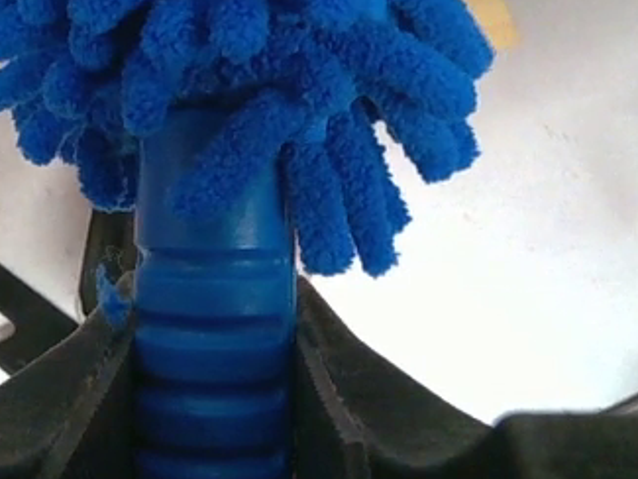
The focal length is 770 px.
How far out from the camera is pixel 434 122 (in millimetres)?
114

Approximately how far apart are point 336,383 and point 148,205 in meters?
0.040

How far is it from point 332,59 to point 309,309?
4.1cm

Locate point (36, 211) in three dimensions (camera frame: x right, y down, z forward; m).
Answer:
(-0.160, -0.016, 0.421)

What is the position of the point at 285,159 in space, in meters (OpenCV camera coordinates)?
(-0.005, -0.012, 0.113)

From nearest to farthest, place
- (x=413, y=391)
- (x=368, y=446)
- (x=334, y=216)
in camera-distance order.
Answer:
(x=368, y=446), (x=413, y=391), (x=334, y=216)

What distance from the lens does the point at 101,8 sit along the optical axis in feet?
0.322

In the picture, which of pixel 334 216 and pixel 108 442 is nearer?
pixel 108 442

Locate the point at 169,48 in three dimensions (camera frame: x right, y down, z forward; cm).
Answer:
(-1.9, -2.5, 9.8)

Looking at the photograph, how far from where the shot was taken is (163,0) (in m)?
0.099

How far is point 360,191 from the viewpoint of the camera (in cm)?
11.5

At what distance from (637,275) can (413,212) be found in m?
0.142

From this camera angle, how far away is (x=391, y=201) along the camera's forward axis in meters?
0.119

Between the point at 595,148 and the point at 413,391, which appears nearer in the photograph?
the point at 413,391

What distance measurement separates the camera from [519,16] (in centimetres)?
49.6

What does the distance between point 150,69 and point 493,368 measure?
394 millimetres

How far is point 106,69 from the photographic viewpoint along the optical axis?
0.109 metres

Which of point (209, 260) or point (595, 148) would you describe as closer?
point (209, 260)

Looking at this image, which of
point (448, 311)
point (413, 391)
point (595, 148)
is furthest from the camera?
point (595, 148)

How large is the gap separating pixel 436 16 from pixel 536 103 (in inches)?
15.76

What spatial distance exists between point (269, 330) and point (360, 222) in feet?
0.069

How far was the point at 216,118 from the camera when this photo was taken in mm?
109

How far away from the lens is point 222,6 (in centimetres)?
9.6
